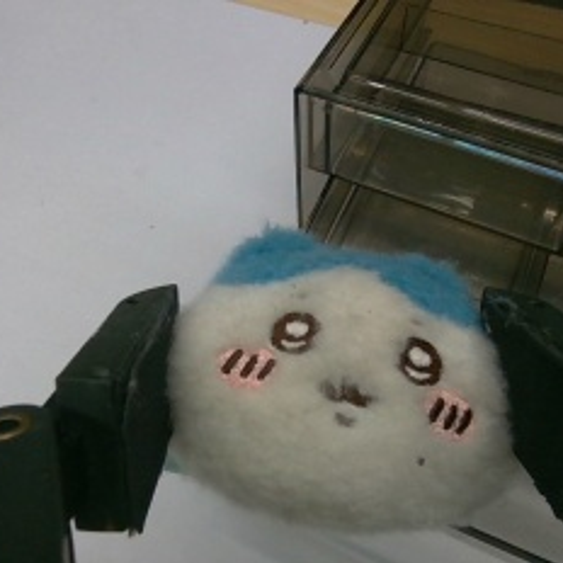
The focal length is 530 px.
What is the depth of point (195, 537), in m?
0.182
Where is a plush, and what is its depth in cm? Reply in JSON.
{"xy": [340, 406], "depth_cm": 7.2}
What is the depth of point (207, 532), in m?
0.183
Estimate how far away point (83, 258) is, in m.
0.242
